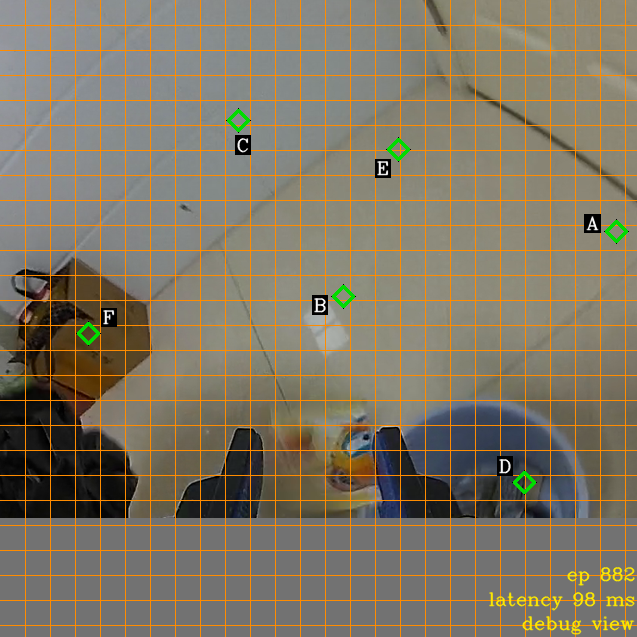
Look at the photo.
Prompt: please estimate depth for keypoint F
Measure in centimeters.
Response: 102.8

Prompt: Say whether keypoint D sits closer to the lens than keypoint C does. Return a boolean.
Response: true

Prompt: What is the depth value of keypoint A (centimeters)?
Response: 73.2

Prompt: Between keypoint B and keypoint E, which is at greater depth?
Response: keypoint E

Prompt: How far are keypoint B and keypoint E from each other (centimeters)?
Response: 41.3

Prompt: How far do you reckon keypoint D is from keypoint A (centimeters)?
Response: 49.7

